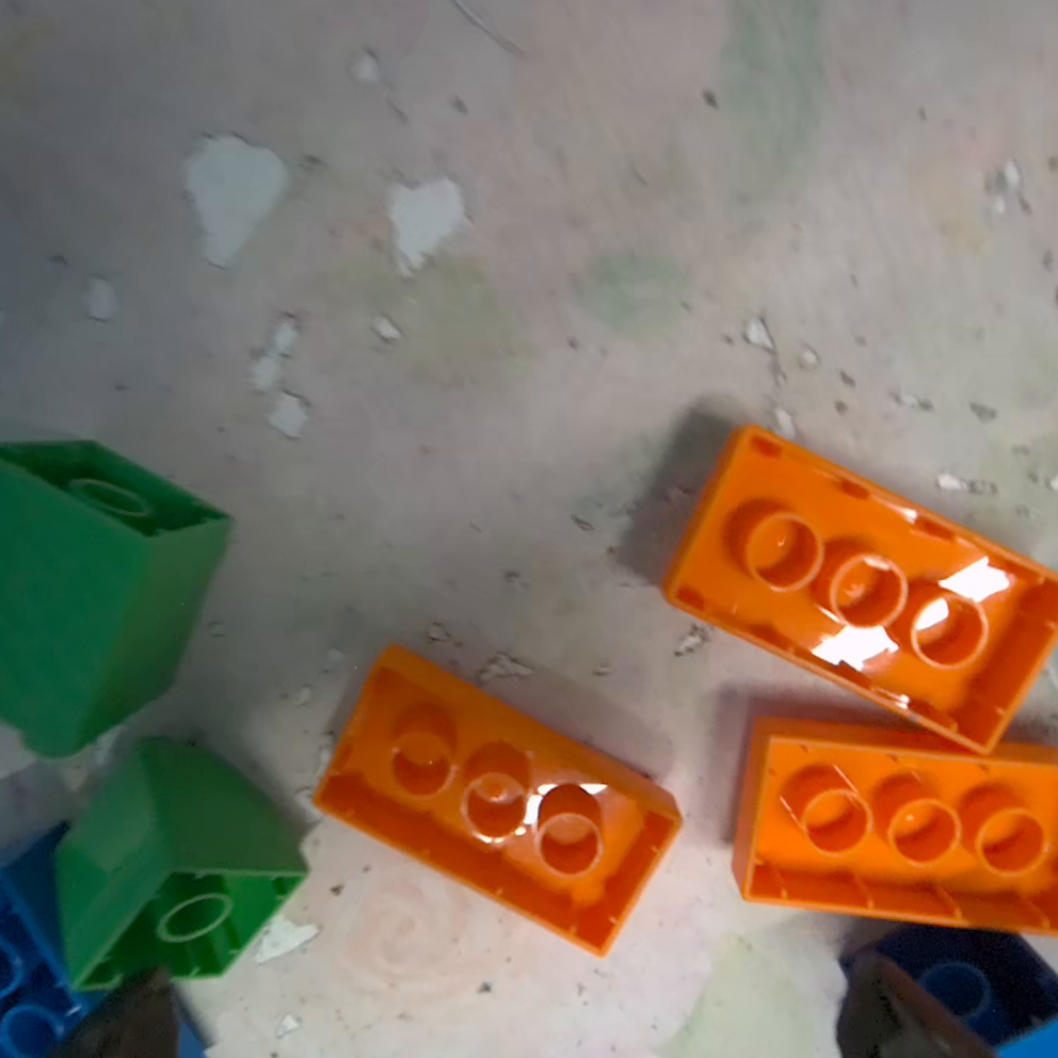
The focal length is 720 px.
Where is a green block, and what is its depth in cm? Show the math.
Position in the image: (80, 549)
Opposite edges: (10, 723), (112, 453)
Span in the image = sqrt((112 - 10)^2 + (723 - 453)^2) = 289 px
Actual span: about 4.8 cm
Distance from the camera = focal length * actual span / span in the image = 720 * 4.8 / 289 = 12.0 cm
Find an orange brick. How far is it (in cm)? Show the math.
Position in the image: (458, 780)
Opposite edges: (349, 723), (647, 878)
Span in the image = sqrt((647 - 349)^2 + (878 - 723)^2) = 336 px
Actual span: about 6.4 cm
Distance from the camera = focal length * actual span / span in the image = 720 * 6.4 / 336 = 13.7 cm
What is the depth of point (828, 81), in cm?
12.0
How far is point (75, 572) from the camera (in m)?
0.113
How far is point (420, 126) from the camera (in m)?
0.124
